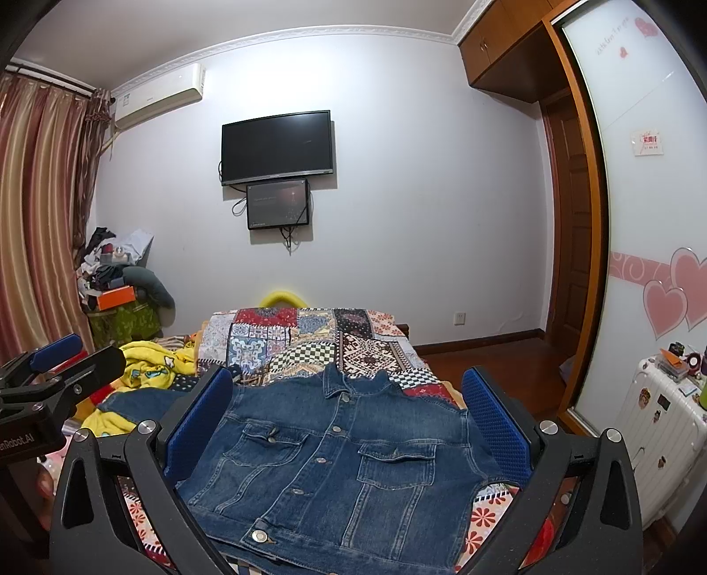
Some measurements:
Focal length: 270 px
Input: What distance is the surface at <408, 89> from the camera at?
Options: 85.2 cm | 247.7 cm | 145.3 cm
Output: 145.3 cm
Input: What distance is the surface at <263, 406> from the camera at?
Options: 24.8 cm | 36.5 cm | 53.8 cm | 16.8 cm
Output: 53.8 cm
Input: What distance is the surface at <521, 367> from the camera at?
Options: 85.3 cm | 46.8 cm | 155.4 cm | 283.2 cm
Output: 155.4 cm
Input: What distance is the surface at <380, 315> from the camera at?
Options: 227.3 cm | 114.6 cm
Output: 114.6 cm
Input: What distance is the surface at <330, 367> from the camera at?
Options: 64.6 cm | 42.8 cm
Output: 64.6 cm
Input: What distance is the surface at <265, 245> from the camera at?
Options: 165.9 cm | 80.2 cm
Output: 165.9 cm
